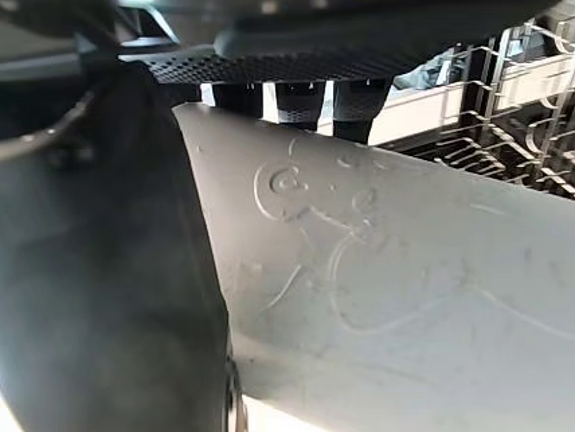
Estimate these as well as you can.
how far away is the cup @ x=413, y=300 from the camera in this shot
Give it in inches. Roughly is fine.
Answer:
The cup @ x=413, y=300 sits about 3 inches away.
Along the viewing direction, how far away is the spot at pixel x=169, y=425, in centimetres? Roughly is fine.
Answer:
6 centimetres, roughly.
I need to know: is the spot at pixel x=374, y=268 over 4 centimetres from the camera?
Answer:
yes
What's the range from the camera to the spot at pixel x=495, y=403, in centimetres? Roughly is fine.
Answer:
The depth is 7 centimetres.
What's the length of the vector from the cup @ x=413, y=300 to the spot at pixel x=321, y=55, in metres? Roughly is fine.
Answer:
Looks like 0.05 metres.
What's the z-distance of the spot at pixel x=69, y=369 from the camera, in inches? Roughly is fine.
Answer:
The spot at pixel x=69, y=369 sits about 2 inches away.
